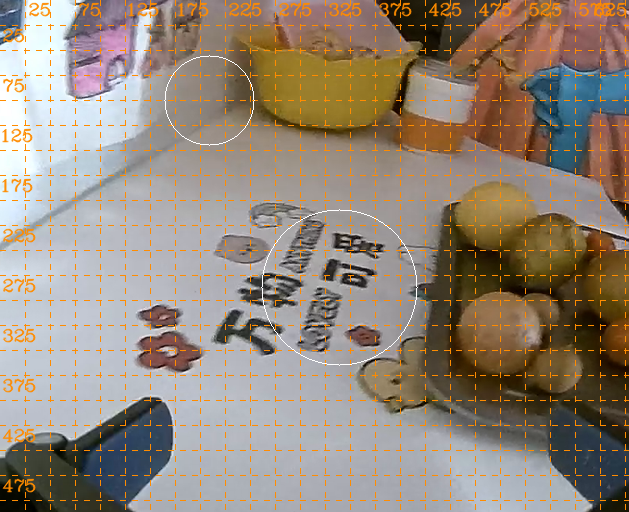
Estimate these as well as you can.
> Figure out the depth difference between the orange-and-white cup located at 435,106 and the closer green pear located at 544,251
It's 0.265 m farther away.
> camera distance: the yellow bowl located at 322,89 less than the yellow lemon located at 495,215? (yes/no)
No
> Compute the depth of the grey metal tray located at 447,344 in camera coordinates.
Around 0.298 m.
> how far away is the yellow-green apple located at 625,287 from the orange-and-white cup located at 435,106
Straight line: 0.363 m.
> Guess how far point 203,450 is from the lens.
I'd estimate 0.222 m.
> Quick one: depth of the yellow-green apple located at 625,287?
Its depth is about 0.342 m.
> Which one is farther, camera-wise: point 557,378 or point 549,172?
Probably point 549,172.
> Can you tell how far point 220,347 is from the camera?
That's 0.285 m.
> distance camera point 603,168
0.976 m, roughly.
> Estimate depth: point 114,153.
About 0.450 m from the camera.
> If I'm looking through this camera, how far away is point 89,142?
It's roughly 0.384 m from the lens.
